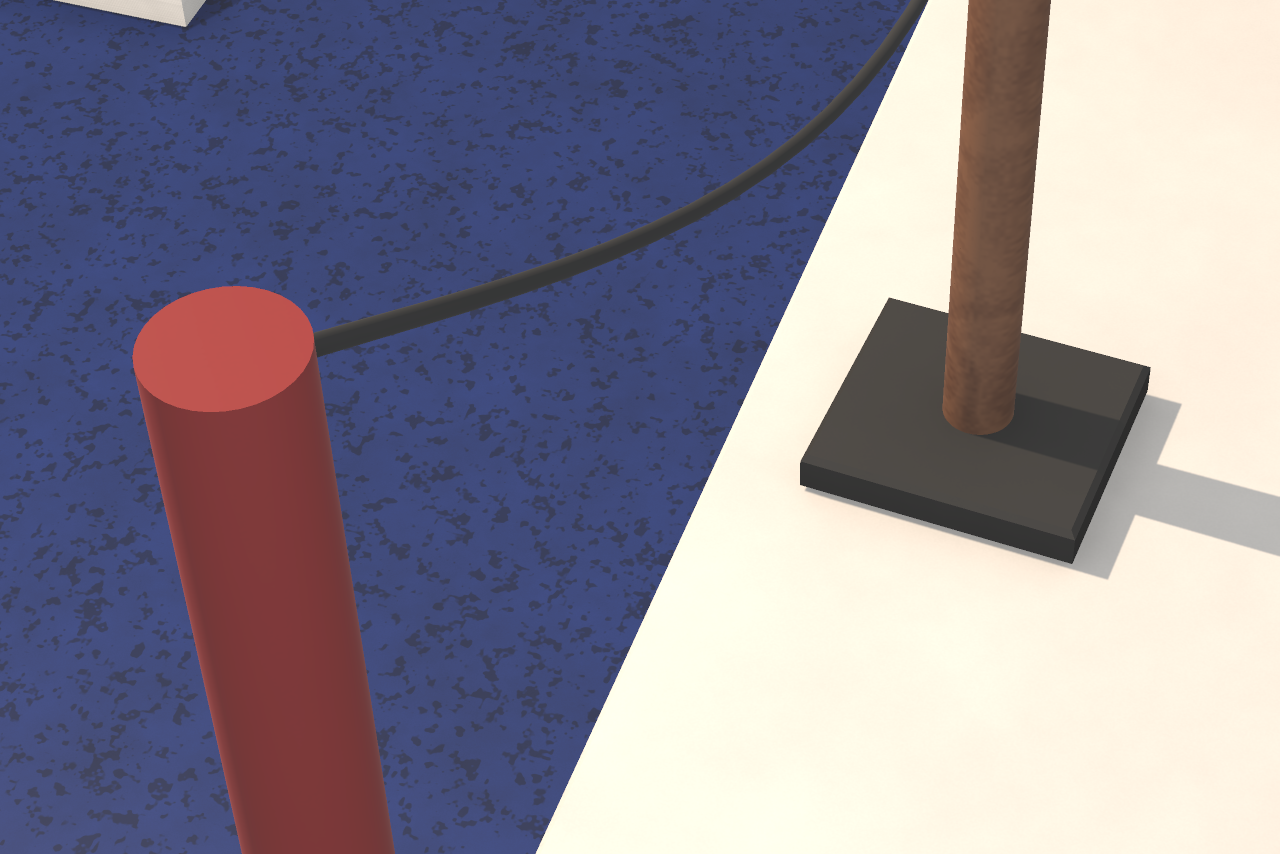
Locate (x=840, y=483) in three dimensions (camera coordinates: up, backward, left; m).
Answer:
(-0.018, -0.900, -0.064)

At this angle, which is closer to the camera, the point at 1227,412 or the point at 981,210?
the point at 981,210

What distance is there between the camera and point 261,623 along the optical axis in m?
0.418

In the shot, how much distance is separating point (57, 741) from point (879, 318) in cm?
88.7

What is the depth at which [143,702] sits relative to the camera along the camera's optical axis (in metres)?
1.708

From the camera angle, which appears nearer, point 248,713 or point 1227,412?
point 248,713

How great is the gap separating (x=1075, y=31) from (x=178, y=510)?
722mm

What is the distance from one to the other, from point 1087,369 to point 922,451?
0.218 feet

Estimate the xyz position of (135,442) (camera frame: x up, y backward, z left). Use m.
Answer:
(-0.010, -1.862, 0.332)

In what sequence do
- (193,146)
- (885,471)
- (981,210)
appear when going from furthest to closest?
(193,146)
(885,471)
(981,210)

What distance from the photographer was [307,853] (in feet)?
1.508

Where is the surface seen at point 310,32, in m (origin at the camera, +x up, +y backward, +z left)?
(0.302, -2.164, 0.252)

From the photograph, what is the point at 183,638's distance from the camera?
5.716 ft

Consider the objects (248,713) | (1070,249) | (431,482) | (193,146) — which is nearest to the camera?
(248,713)

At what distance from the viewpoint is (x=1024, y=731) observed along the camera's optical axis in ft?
2.751

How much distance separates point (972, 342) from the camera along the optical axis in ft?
2.873

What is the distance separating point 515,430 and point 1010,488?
3.255ft

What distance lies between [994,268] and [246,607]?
0.472 metres

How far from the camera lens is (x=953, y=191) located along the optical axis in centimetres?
100.9

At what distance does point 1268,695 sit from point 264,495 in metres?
0.511

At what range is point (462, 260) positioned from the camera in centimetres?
197.7

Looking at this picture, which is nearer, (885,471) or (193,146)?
(885,471)

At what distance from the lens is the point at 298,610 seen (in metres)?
0.419
